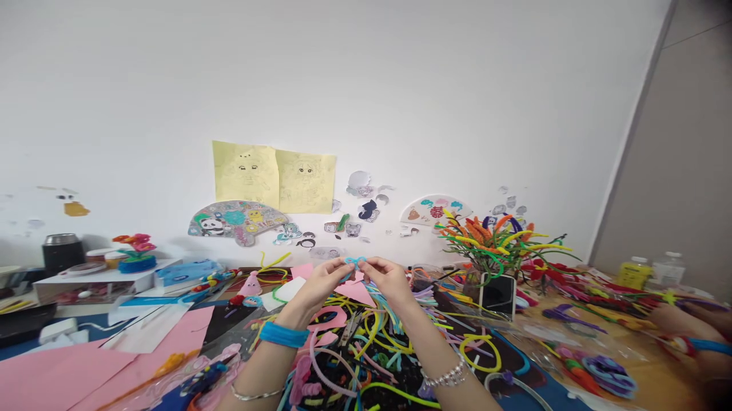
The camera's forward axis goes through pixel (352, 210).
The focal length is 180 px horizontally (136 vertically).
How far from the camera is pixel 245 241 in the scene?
683 millimetres

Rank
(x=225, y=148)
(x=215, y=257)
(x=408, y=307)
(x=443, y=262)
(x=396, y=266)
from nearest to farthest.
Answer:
(x=408, y=307)
(x=396, y=266)
(x=225, y=148)
(x=215, y=257)
(x=443, y=262)

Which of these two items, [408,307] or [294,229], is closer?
[408,307]

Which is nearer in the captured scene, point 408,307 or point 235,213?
point 408,307

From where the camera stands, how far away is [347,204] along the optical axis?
2.324ft

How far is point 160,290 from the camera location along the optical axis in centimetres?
52.6

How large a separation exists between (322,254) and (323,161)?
1.592ft

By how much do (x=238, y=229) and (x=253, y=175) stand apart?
0.271 metres

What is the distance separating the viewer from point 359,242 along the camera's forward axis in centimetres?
75.6

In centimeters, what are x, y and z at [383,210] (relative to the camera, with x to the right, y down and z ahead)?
(12.6, 0.2, 73.7)

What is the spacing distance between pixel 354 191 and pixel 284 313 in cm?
53.9

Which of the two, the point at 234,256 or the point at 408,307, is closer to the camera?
the point at 408,307

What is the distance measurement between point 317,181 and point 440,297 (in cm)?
64.2

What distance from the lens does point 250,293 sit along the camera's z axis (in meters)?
0.522

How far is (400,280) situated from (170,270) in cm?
70.6

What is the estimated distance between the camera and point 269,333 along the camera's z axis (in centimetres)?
24.2

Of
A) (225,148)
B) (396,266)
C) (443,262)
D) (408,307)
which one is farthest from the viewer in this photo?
(443,262)

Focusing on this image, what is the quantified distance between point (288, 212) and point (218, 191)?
25.8cm

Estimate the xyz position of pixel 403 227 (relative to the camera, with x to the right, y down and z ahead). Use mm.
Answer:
(218, 102, 770)

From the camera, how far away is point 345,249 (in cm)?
74.8

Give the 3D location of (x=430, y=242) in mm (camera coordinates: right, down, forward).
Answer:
(348, 193, 803)

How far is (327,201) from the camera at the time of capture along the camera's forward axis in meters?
0.699

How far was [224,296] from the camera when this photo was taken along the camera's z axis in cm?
54.8
